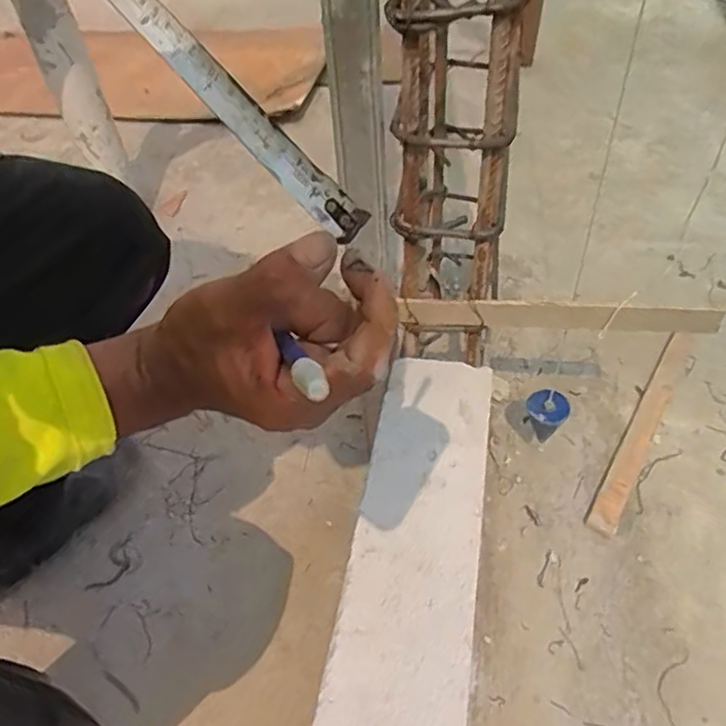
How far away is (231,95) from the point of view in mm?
296

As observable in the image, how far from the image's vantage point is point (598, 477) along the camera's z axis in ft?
2.647

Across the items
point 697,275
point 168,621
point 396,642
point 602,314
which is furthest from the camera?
point 697,275

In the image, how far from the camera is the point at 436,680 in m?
0.442

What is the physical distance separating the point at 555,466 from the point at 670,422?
17.0 centimetres

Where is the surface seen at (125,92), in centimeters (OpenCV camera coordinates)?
(-60.9, -69.6, 168.3)

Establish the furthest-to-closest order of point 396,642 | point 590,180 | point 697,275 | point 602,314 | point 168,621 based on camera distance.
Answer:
point 590,180
point 697,275
point 168,621
point 602,314
point 396,642

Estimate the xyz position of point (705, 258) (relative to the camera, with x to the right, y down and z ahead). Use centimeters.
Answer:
(56.7, -17.2, 108.3)

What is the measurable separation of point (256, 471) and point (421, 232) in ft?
1.368

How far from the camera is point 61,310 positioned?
0.513 m

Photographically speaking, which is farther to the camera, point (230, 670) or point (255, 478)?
point (255, 478)

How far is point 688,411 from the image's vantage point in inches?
34.05

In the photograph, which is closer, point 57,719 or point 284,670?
point 57,719

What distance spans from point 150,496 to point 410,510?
1.303 ft

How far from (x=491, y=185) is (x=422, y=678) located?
0.368 m

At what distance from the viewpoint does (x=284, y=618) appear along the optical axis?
0.689 m

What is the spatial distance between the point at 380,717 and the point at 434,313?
34.3 centimetres

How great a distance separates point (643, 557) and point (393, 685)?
0.414 metres

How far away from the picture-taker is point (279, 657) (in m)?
0.660

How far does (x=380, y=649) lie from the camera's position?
46.1 cm

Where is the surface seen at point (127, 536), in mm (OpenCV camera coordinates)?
(-276, 203, 768)

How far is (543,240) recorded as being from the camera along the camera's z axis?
1137 mm

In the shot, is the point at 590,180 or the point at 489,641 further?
the point at 590,180
